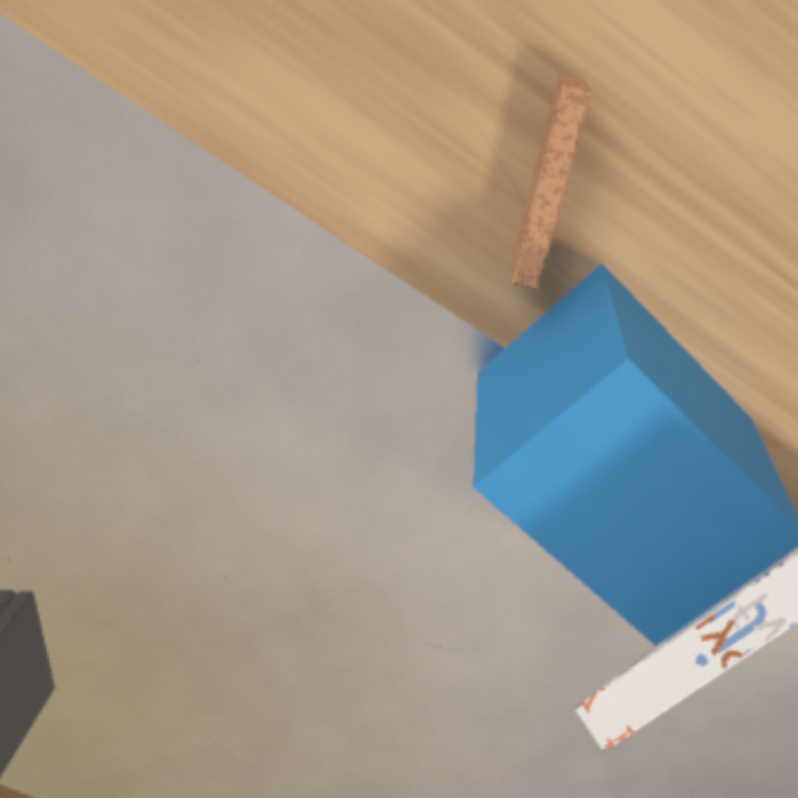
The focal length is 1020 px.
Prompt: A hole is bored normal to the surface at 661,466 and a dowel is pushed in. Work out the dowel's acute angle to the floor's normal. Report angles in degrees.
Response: 0

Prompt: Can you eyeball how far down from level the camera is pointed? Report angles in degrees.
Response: 63

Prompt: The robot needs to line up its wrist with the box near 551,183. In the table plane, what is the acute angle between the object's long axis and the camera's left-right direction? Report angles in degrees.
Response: 79

